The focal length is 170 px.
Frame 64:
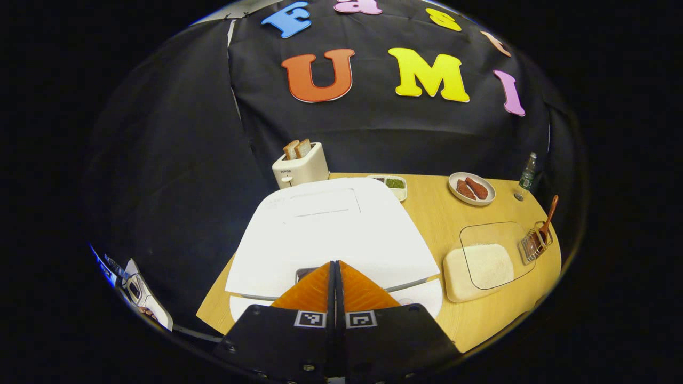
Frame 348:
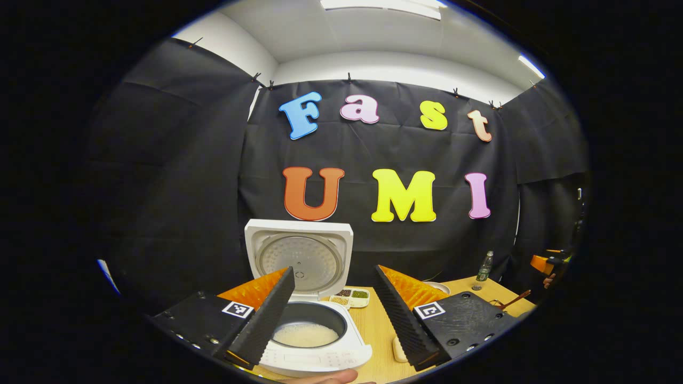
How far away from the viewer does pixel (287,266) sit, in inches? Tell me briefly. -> 13 in.
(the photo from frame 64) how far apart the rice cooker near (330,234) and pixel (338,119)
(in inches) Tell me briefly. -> Looks like 23 in.
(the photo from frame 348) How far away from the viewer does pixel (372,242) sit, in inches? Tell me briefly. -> The depth is 32 in.
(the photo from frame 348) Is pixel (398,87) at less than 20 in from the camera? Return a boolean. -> false
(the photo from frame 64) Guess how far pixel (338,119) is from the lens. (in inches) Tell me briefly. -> Estimated at 25 in.
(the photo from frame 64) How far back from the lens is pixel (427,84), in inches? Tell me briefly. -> The camera is 19 in from pixel (427,84).
